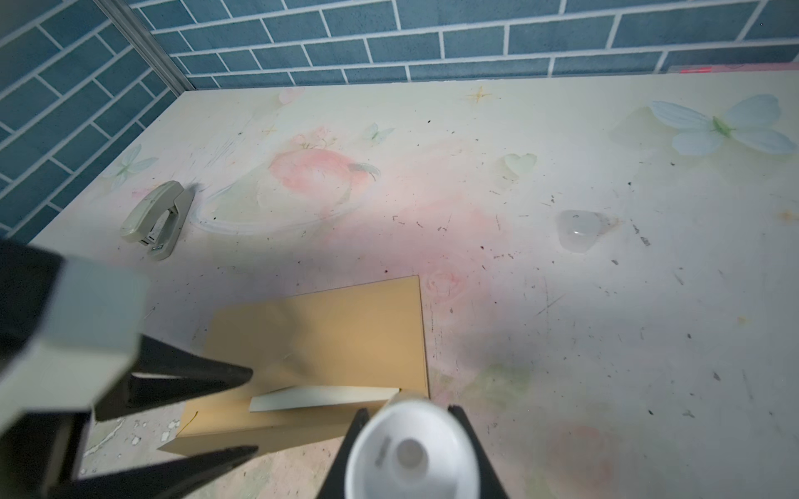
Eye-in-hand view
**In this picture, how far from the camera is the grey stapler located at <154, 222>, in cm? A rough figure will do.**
Around 35 cm

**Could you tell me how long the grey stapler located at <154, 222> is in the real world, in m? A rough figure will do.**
Around 0.09 m

